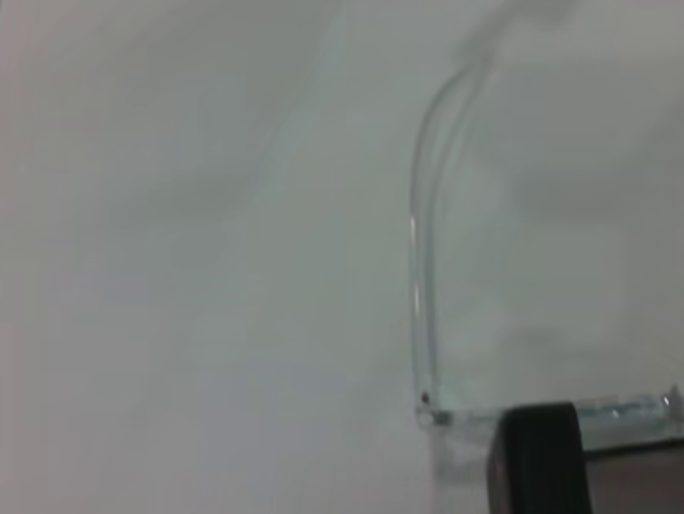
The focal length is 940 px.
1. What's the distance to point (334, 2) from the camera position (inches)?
15.1 in
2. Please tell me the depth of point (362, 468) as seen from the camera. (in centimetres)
31.0 cm
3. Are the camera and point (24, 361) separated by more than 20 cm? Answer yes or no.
yes
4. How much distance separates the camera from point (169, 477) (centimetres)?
34.9 cm
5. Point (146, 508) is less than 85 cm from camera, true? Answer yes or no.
yes
